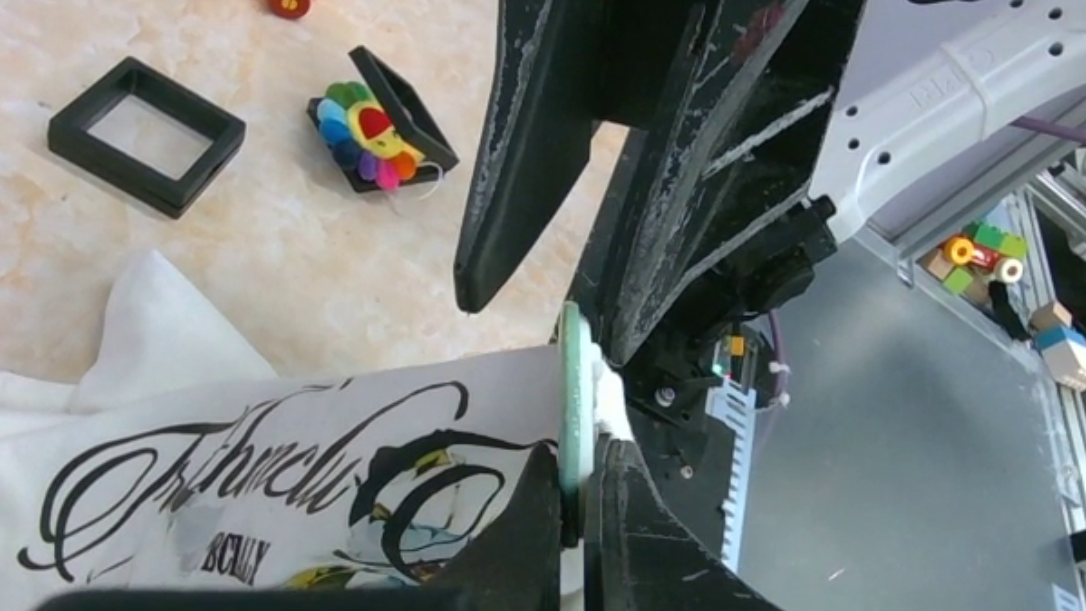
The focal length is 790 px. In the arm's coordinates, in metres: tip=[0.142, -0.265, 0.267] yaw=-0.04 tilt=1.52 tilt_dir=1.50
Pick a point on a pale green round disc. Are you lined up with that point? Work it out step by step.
Pale green round disc: at (577, 376)
Where the gripper would land if lowered straight down: (589, 459)
Gap right in the image ~ -0.016 m
Gap up in the image ~ -0.002 m
Image right, in the arm's axes = (cos(yaw), sin(yaw)) = (cos(-0.04), sin(-0.04)) = (0.999, -0.040)
Image up, in the arm's axes = (-sin(yaw), cos(yaw)) = (0.040, 0.999)
Move = gap right * image right + gap up * image up = -0.016 * (0.999, -0.040) + (-0.002) * (0.040, 0.999) = (-0.016, -0.001) m
New position = tip + move = (0.142, -0.265) + (-0.016, -0.001) = (0.126, -0.266) m
Length of the move = sqrt((-0.016)**2 + (-0.001)**2) = 0.016 m
Lined up (within 0.02 m)? 0.016 < 0.02, so yes
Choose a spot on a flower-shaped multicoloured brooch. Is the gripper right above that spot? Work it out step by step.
Flower-shaped multicoloured brooch: at (367, 118)
Where the gripper would land if lowered straight down: (589, 459)
Gap right in the image ~ -0.036 m
Gap up in the image ~ 0.331 m
Image right, in the arm's axes = (cos(yaw), sin(yaw)) = (cos(-0.04), sin(-0.04)) = (0.999, -0.040)
Image up, in the arm's axes = (-sin(yaw), cos(yaw)) = (0.040, 0.999)
Move = gap right * image right + gap up * image up = -0.036 * (0.999, -0.040) + 0.331 * (0.040, 0.999) = (-0.023, 0.332) m
New position = tip + move = (0.142, -0.265) + (-0.023, 0.332) = (0.119, 0.067) m
Length of the move = sqrt((-0.023)**2 + 0.332**2) = 0.333 m
Lined up (within 0.02 m)? 0.333 >= 0.02, so no
